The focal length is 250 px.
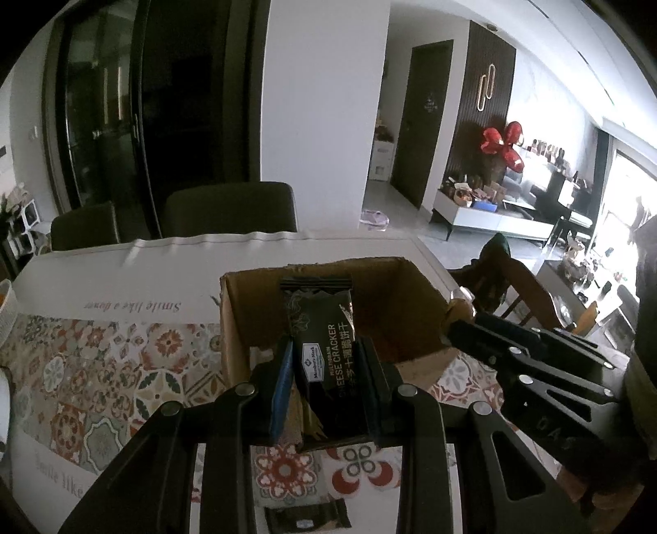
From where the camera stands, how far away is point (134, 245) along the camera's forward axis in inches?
21.27

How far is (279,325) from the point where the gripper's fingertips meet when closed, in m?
0.211

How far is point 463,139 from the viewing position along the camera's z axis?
190.8cm

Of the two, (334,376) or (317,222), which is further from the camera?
(317,222)

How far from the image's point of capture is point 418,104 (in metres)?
2.386

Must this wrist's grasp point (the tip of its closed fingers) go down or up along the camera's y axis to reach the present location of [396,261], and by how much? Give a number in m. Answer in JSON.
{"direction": "up", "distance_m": 0.058}

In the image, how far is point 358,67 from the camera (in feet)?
3.022

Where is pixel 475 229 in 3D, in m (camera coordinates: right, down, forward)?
(1.511, -0.500, 2.188)

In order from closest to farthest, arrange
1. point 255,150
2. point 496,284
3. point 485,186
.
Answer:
1. point 496,284
2. point 255,150
3. point 485,186

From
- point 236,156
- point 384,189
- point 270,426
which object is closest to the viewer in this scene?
point 270,426

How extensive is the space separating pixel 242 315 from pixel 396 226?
2271 millimetres

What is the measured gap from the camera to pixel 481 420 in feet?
0.200

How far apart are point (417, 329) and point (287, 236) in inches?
16.21

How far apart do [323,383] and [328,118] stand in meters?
1.303

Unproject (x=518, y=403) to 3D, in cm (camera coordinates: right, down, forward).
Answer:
(7.4, 4.7, 6.7)

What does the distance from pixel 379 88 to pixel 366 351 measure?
1380 mm

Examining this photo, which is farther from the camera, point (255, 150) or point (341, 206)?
point (341, 206)

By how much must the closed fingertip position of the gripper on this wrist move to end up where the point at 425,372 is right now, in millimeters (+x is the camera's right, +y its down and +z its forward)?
(99, 58, 95)

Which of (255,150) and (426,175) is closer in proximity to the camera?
(255,150)

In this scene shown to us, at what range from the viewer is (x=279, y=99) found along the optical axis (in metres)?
0.979

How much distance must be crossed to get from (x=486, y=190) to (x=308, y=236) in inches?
93.01

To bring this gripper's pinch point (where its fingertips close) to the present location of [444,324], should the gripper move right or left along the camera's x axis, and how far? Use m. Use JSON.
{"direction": "right", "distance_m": 0.075}

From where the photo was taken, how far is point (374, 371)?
0.095 metres

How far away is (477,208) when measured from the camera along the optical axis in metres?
1.979

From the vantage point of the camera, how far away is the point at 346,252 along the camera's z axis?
1.913 feet

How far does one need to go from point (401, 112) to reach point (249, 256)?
3.326 m

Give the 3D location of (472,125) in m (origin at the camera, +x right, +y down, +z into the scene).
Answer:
(1.414, -1.491, 1.799)
